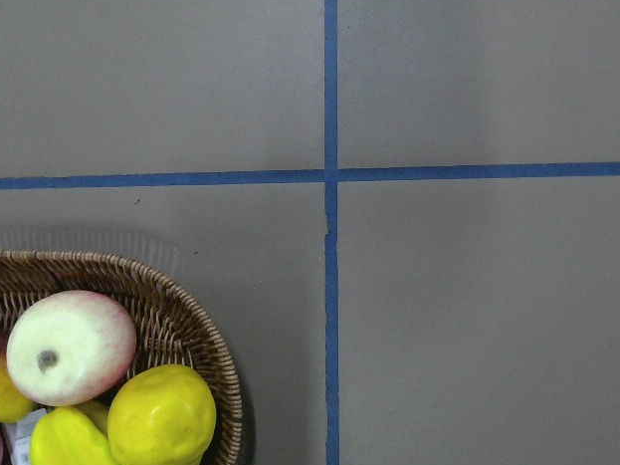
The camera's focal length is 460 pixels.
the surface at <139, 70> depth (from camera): 37.9 cm.
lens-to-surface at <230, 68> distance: 37.0 cm.
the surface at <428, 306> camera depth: 35.0 cm.
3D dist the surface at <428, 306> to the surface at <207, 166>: 20.5 cm.
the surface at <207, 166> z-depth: 37.1 cm.
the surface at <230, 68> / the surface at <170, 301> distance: 19.0 cm.
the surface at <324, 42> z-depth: 36.2 cm.
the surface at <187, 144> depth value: 37.3 cm.
